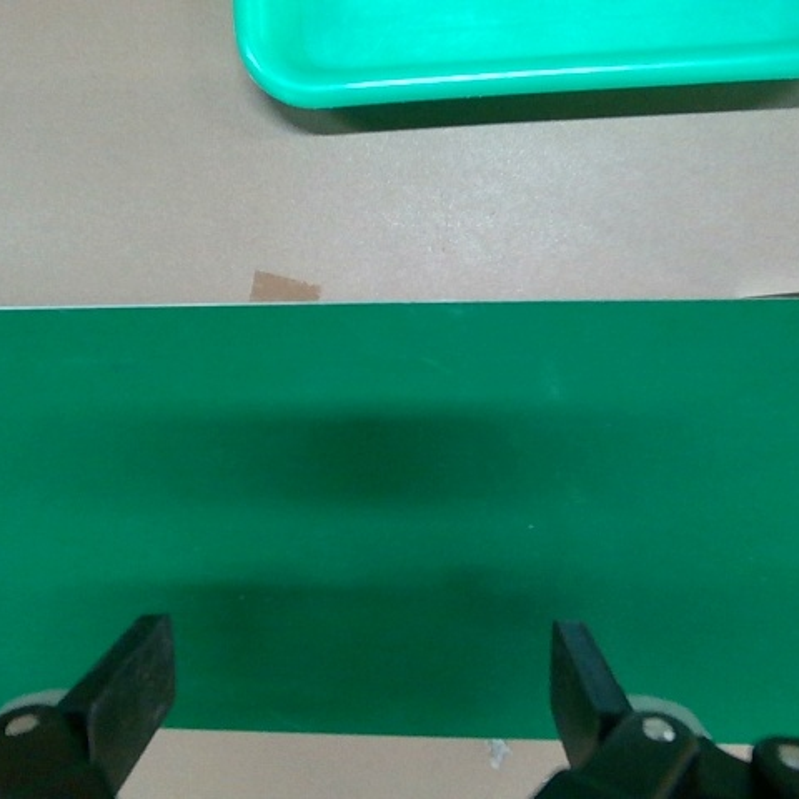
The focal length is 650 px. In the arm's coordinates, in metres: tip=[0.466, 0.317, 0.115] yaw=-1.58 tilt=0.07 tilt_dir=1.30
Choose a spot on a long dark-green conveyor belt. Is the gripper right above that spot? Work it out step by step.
Long dark-green conveyor belt: at (363, 498)
Where the gripper would land: (387, 568)
Gap right in the picture ≈ -0.007 m
Gap up in the picture ≈ 0.024 m
Picture right, in the arm's axes = (cos(yaw), sin(yaw)) = (cos(-1.58), sin(-1.58)) = (-0.009, -1.000)
Picture up, in the arm's axes = (-sin(yaw), cos(yaw)) = (1.000, -0.009)
Move = gap right × picture right + gap up × picture up = -0.007 × (-0.009, -1.000) + 0.024 × (1.000, -0.009) = (0.024, 0.007) m
Target = tip + move = (0.466, 0.317) + (0.024, 0.007) = (0.490, 0.324) m
Length of the move = √(0.024² + 0.007²) = 0.025 m
Lined up (within 0.02 m)? 0.025 ≥ 0.02, so no
